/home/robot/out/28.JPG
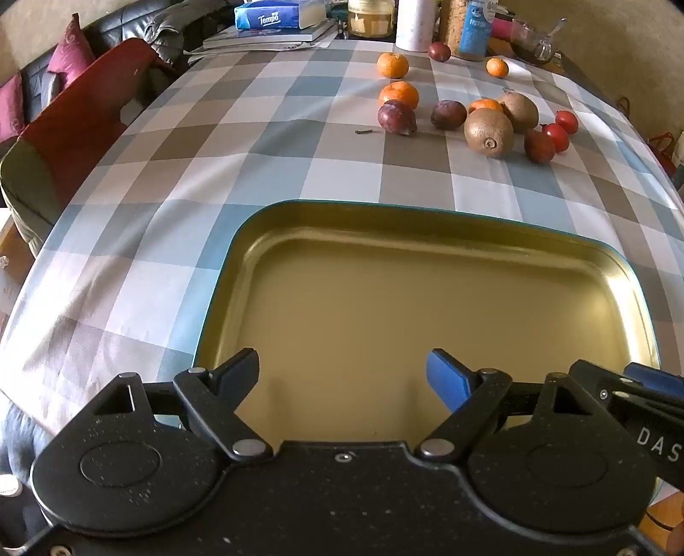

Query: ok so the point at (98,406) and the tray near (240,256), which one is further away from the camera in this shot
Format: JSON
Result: {"value": "tray near (240,256)"}
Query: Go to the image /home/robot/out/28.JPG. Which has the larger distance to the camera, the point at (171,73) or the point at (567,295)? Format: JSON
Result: {"value": "point at (171,73)"}
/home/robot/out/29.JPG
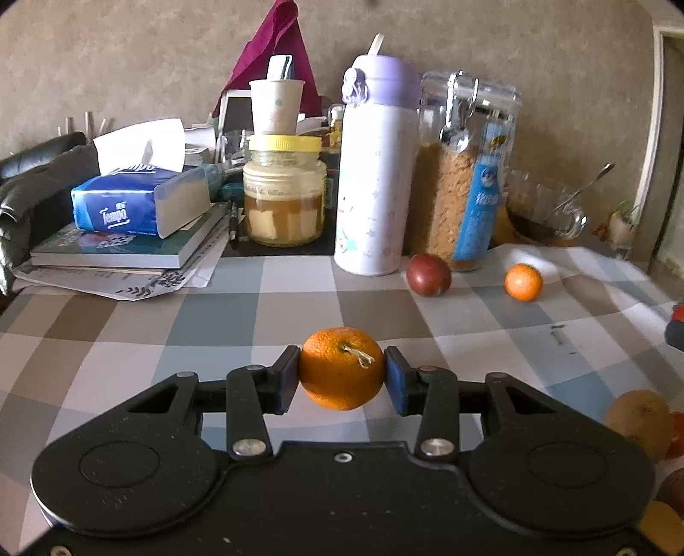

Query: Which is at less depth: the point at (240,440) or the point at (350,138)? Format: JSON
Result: {"value": "point at (240,440)"}
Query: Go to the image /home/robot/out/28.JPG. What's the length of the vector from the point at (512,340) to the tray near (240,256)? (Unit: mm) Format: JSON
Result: {"value_mm": 189}
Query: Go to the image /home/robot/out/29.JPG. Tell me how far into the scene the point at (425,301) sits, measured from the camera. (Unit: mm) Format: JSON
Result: {"value_mm": 264}
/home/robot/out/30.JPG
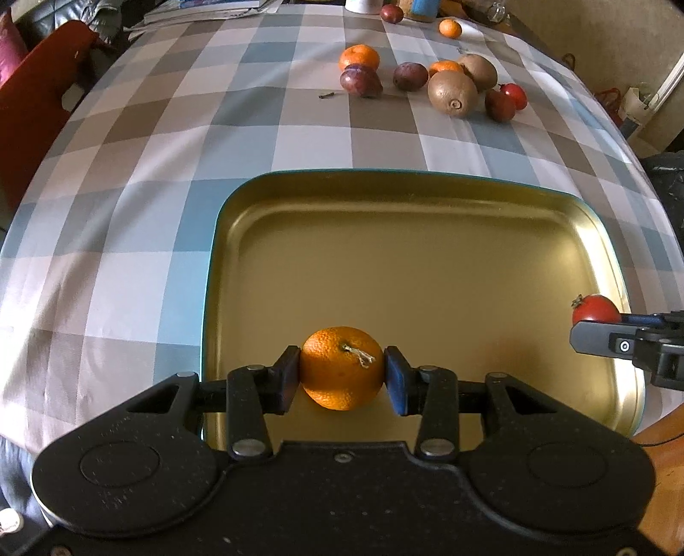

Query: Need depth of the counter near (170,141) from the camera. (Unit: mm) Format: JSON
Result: {"value_mm": 241}
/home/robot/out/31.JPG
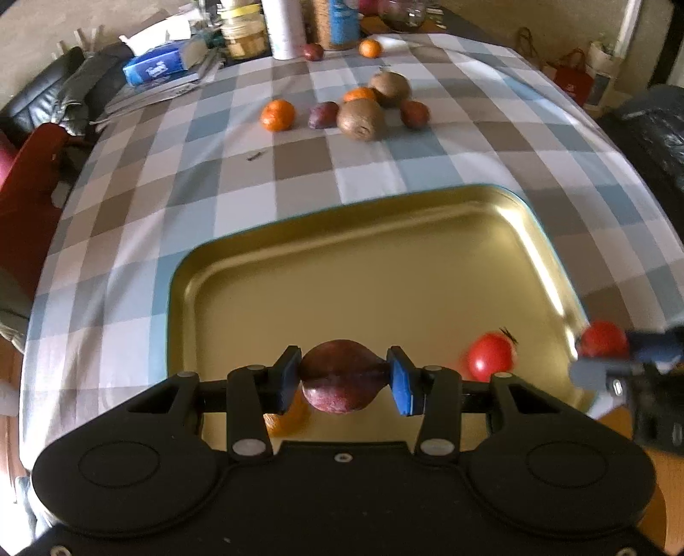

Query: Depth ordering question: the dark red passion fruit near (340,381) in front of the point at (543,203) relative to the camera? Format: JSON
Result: {"value": true}
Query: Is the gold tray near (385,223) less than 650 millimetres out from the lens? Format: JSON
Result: {"value": true}
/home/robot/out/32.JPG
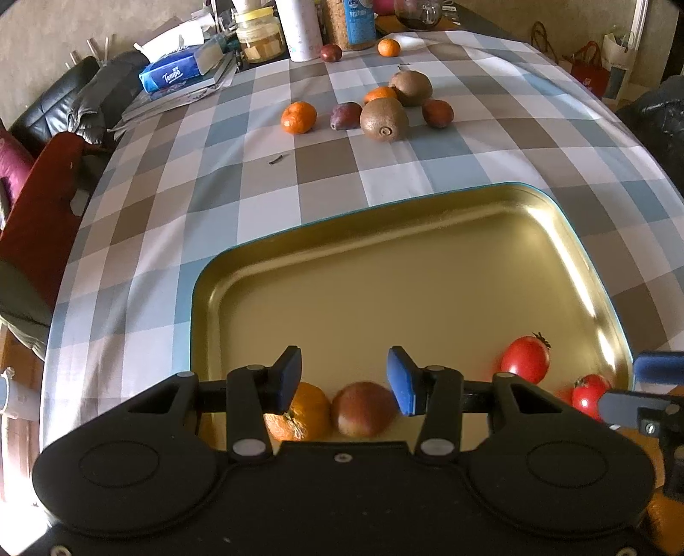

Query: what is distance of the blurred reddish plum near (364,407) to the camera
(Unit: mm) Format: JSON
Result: {"value_mm": 181}
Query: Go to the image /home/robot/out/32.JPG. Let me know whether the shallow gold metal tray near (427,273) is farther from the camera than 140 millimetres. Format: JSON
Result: {"value": true}
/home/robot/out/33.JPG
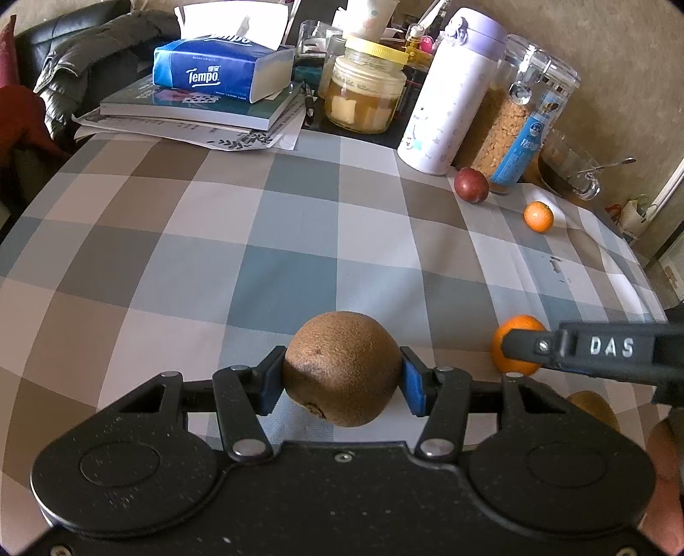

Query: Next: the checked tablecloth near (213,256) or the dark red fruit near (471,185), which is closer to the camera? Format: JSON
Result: {"value": "checked tablecloth"}
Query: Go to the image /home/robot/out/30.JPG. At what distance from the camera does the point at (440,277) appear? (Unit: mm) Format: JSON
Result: {"value_mm": 210}
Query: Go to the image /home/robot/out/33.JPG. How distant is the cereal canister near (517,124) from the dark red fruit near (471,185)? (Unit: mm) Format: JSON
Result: {"value_mm": 94}
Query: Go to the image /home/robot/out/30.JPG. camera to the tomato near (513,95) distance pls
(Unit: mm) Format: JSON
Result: {"value_mm": 304}
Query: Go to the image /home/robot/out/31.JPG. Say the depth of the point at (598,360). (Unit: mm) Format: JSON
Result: {"value_mm": 121}
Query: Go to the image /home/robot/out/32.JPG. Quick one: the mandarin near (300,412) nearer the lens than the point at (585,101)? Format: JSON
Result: {"value": true}
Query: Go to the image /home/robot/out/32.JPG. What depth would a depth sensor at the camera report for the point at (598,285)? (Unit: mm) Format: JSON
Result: {"value_mm": 187}
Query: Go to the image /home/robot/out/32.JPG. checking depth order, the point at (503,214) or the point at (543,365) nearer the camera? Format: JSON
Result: {"value": "point at (543,365)"}
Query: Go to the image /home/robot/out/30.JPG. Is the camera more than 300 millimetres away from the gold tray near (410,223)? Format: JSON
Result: {"value": false}
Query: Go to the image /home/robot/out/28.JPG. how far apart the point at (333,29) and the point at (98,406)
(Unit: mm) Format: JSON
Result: {"value_mm": 711}
